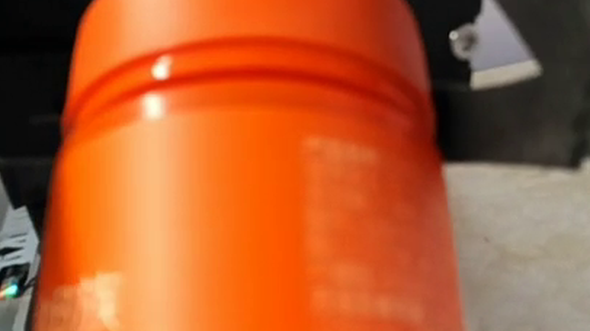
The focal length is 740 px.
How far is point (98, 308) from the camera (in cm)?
6.9
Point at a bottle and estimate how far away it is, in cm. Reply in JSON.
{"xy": [249, 279], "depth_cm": 6.5}
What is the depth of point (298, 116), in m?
0.074
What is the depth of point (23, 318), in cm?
53.1
